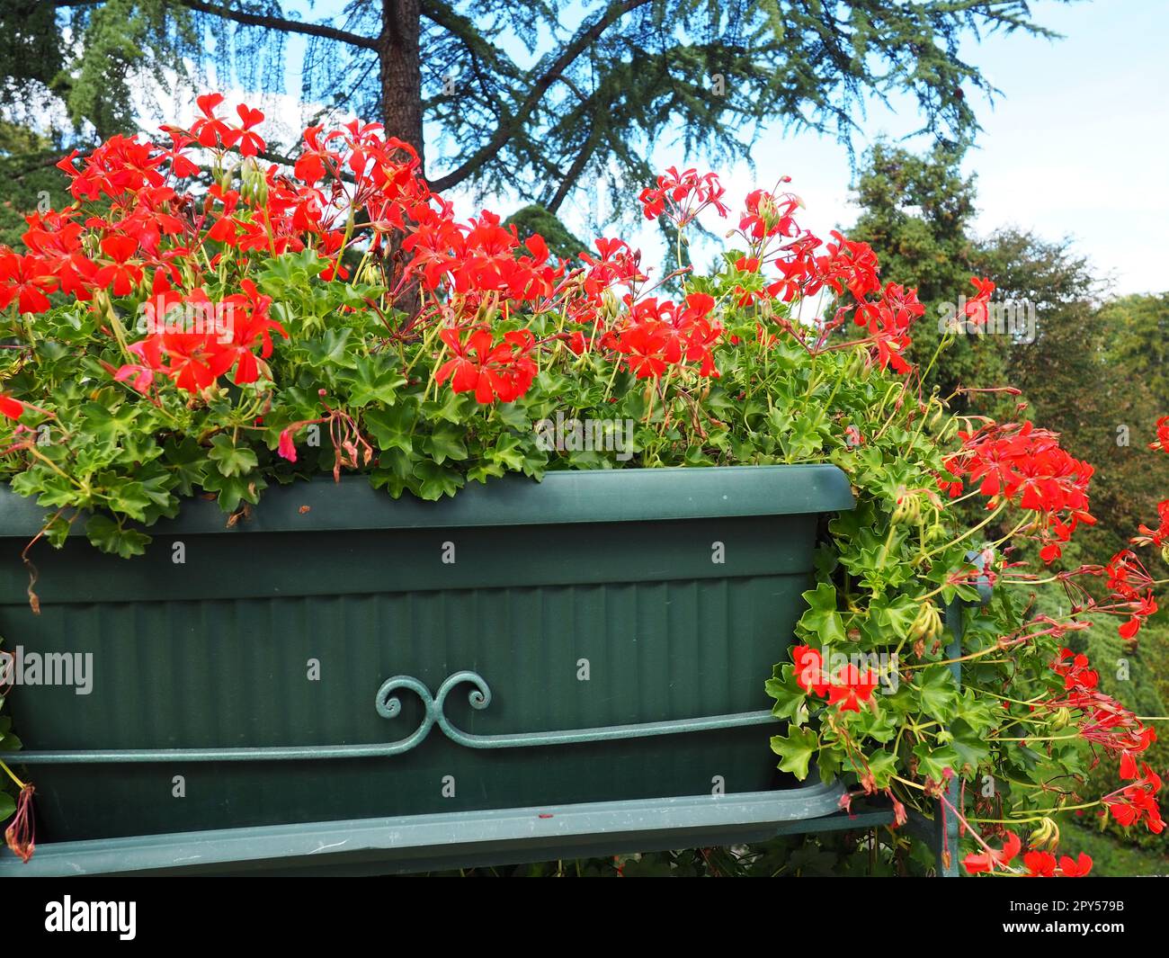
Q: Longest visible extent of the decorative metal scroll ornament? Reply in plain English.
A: Around 46 cm long.
